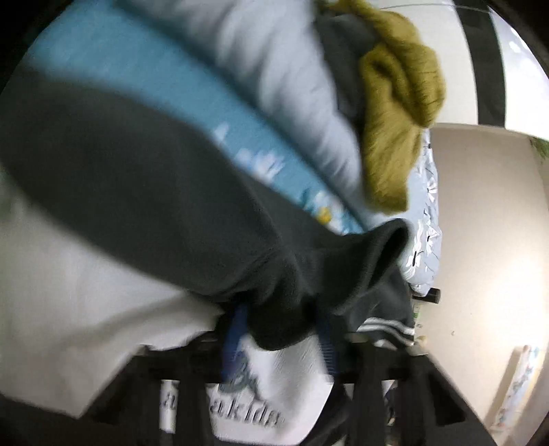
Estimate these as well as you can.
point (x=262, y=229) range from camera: 12cm.
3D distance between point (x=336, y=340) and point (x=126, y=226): 11cm.
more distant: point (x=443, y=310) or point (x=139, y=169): Point (x=443, y=310).
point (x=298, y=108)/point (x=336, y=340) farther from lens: Point (x=298, y=108).
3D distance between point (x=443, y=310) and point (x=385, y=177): 226cm.
